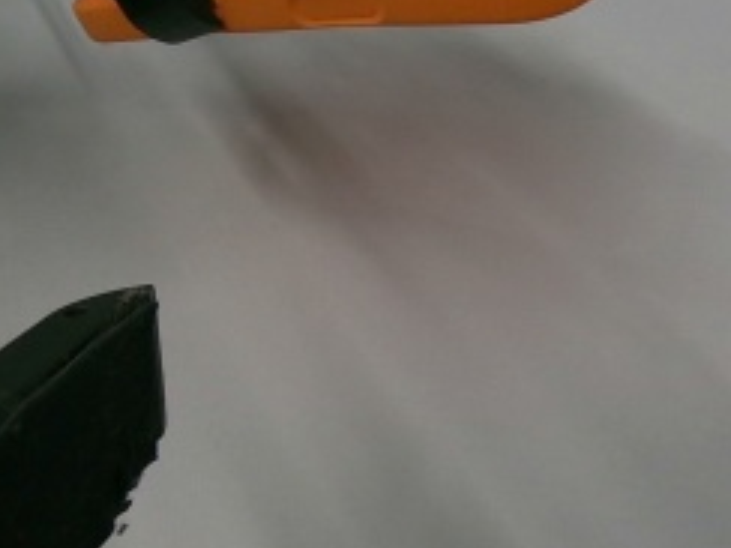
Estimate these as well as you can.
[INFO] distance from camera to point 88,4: 177 mm.
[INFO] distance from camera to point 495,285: 203 mm.
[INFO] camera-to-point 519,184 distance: 229 mm.
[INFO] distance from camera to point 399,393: 185 mm.
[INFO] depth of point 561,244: 209 mm.
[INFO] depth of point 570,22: 287 mm.
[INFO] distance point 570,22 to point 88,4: 205 mm.
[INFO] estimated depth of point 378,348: 195 mm.
